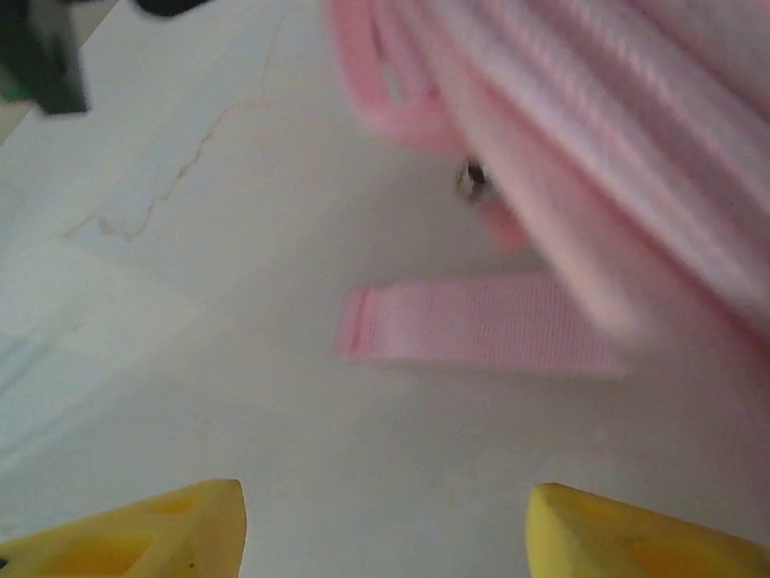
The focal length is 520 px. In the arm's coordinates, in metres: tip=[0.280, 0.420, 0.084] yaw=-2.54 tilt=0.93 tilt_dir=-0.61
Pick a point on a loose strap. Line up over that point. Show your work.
Loose strap: at (488, 326)
Spot straight below the gripper: (483, 517)
Offset right in the picture ≈ 0.006 m
Offset up in the picture ≈ 0.057 m
Picture right, in the arm's axes = (cos(yaw), sin(yaw)) = (cos(-2.54), sin(-2.54)) = (-0.824, -0.566)
Picture up, in the arm's axes = (-sin(yaw), cos(yaw)) = (0.566, -0.824)
Move = offset right * picture right + offset up * picture up = 0.006 * (-0.824, -0.566) + 0.057 * (0.566, -0.824) = (0.027, -0.050) m
Goal = tip + move = (0.280, 0.420) + (0.027, -0.050) = (0.307, 0.370) m
Distance to move = sqrt(0.027^2 + (-0.050)^2) = 0.057 m
Lined up already (within 0.02 m)? 0.057 >= 0.02, so no
